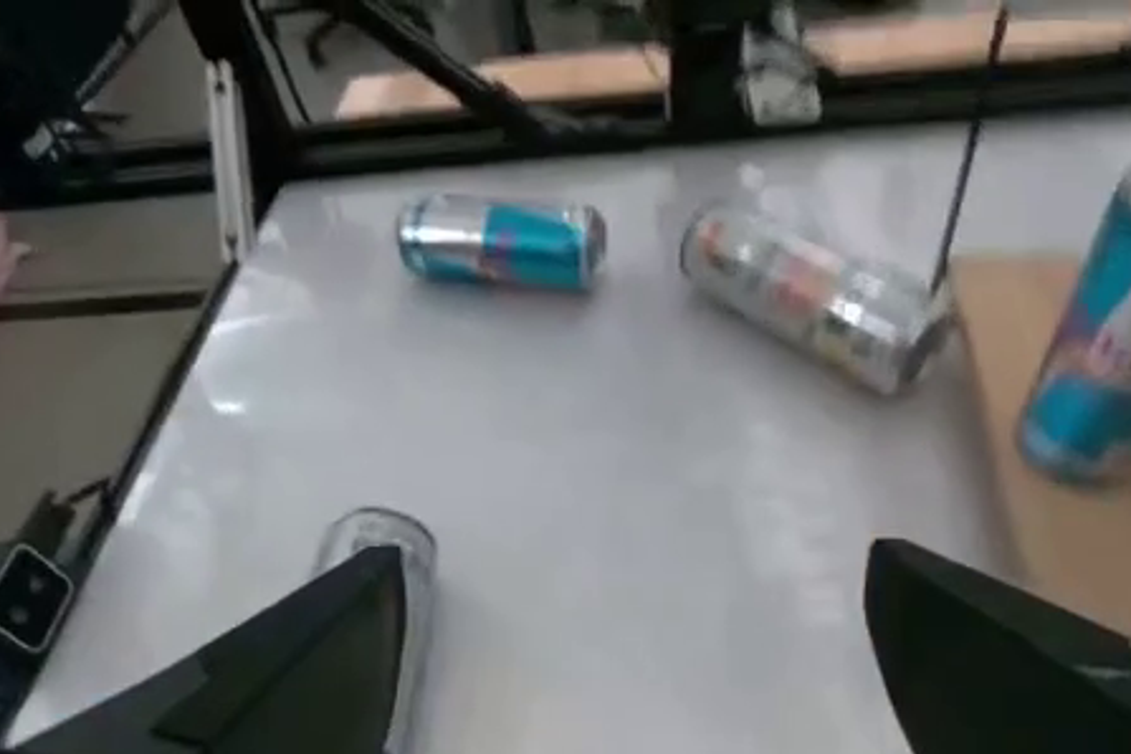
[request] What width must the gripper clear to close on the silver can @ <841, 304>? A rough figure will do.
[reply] 5 centimeters
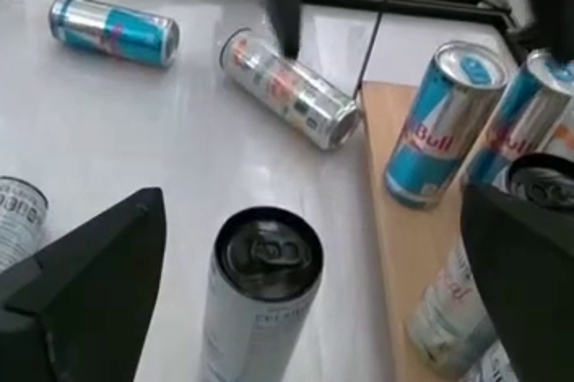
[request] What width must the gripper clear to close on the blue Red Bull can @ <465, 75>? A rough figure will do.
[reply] 5 centimeters
